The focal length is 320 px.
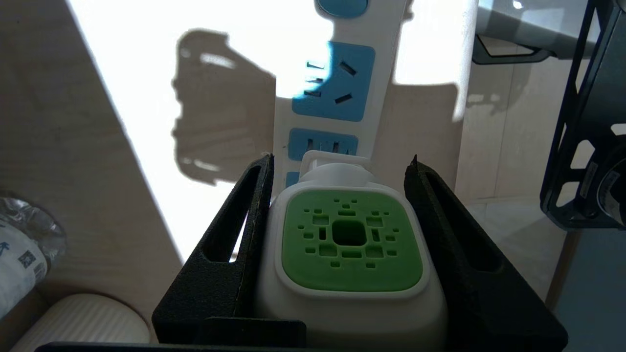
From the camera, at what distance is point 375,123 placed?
153 millimetres

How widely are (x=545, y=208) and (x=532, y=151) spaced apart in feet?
2.532

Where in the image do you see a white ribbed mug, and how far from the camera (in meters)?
(83, 322), 0.255 meters

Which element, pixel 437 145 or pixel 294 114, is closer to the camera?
pixel 294 114

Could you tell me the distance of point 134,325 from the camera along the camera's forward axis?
0.282 meters

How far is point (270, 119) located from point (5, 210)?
197 mm

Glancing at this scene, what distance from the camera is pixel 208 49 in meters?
0.167

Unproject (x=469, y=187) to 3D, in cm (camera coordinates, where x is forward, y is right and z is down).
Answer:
(105.4, 51.3, 1.9)

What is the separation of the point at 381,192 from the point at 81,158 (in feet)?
0.691

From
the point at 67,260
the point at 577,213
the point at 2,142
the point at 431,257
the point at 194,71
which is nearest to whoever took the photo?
the point at 431,257

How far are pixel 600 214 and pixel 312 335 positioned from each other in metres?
0.425

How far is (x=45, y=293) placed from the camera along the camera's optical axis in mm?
285

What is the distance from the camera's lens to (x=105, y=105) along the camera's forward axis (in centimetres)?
18.8

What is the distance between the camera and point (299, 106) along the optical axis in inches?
5.94

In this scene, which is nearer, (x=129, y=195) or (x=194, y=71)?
(x=194, y=71)

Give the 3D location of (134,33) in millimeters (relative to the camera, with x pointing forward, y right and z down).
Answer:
(165, -95, -77)

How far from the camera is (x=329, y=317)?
66 millimetres

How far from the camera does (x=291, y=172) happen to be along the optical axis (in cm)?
16.4
